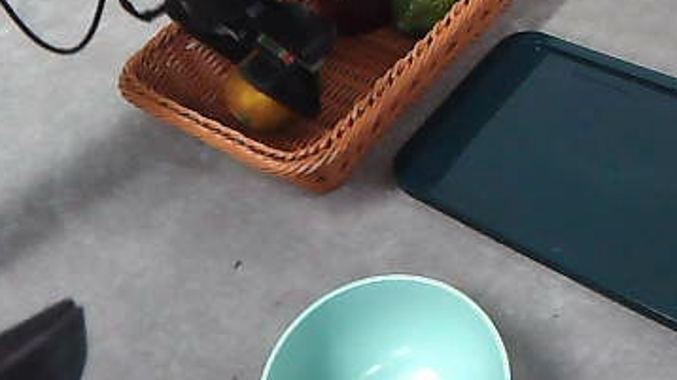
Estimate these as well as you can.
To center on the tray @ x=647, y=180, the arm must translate right.
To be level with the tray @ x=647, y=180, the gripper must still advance 35.6 centimeters.
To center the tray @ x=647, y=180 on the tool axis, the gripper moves 14.9 centimeters to the right and 14.5 centimeters down.
